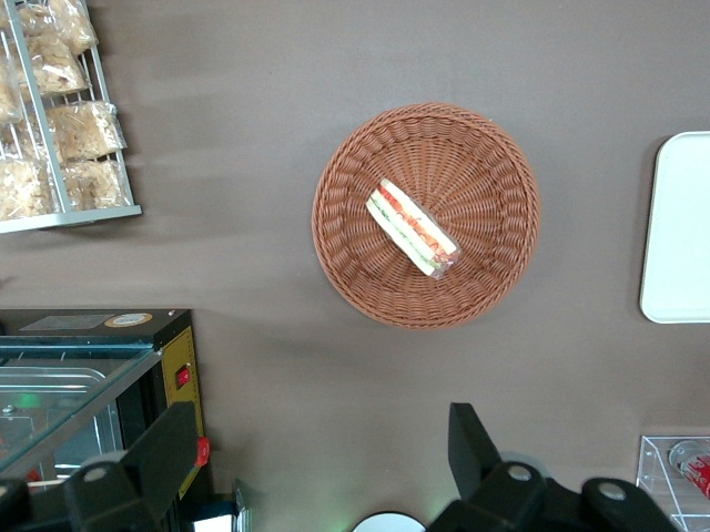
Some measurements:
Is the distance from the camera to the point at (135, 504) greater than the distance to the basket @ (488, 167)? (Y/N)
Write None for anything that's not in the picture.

N.

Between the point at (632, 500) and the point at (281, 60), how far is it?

It comes to 24 inches.

